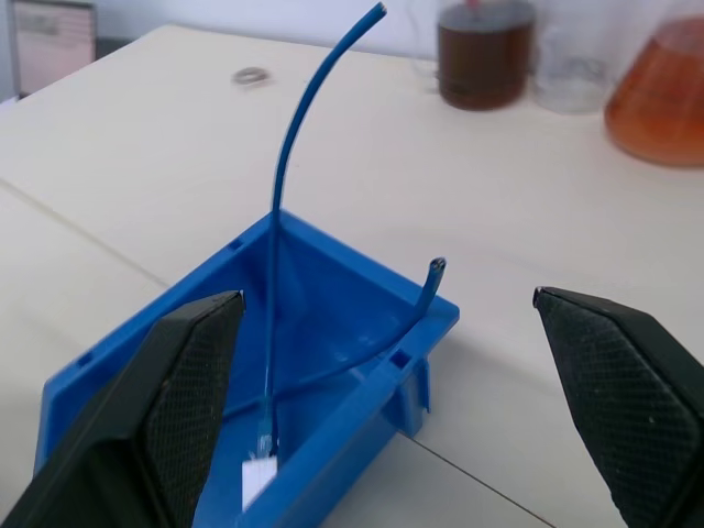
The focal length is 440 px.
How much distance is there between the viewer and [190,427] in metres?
0.070

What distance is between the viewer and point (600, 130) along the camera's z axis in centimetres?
39.1

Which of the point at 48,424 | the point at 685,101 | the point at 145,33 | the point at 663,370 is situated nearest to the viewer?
the point at 663,370

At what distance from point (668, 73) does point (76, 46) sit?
982 millimetres

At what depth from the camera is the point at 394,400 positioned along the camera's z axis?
19.7 centimetres

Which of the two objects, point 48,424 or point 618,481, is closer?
point 618,481

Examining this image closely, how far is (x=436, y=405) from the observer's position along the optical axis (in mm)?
235

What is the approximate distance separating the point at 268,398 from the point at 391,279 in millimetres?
100

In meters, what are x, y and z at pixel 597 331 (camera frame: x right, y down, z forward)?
(0.045, 0.012, 0.078)

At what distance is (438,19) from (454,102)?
8.0 cm

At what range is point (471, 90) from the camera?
0.427 meters

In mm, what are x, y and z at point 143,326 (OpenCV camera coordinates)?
(-98, 28, 207)

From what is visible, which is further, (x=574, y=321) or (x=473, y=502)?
(x=473, y=502)

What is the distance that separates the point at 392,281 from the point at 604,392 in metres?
0.124

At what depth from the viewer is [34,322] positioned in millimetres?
341

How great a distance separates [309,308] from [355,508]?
4.21 inches

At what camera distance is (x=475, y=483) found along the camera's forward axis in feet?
0.683

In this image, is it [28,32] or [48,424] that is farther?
[28,32]

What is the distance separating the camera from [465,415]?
0.230 meters

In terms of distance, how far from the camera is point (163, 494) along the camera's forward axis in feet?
0.201

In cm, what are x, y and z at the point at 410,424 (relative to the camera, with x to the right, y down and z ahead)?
(3.1, 7.8, 21.7)

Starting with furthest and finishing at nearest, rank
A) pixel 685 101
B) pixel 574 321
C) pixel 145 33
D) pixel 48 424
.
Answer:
pixel 145 33 → pixel 685 101 → pixel 48 424 → pixel 574 321

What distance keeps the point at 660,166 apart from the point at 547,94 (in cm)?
12.7
